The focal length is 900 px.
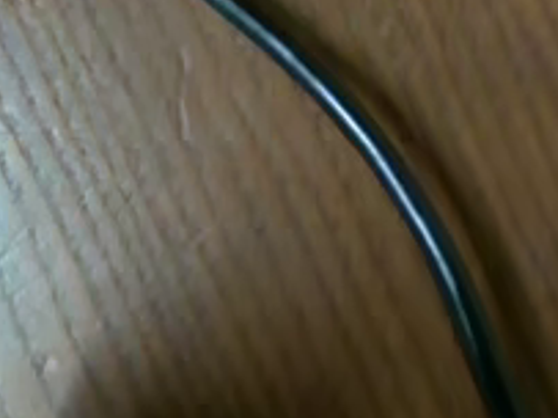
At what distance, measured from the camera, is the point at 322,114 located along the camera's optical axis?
0.136m

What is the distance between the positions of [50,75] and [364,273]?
0.184 ft

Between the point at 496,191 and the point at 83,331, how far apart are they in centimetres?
6.6

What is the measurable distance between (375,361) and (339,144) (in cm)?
3.4

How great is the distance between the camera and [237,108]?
0.135 meters

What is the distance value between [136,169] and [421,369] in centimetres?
5.4

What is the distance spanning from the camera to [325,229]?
13.7 cm

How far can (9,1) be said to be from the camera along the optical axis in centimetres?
13.3

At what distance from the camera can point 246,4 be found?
13.1 cm

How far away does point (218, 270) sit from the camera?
136mm

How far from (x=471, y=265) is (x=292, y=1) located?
48 millimetres

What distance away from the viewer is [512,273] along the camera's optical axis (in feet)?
0.453

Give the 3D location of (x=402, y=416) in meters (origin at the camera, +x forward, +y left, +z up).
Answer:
(0.138, -0.019, -0.032)

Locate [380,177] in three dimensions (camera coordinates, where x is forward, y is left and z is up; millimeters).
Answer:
(133, -15, 4)

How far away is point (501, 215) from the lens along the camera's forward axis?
138 millimetres

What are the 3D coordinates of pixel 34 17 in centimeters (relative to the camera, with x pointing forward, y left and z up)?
(13.4, 3.7, 2.8)

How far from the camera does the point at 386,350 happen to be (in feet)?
0.452

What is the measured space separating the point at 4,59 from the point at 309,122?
47mm
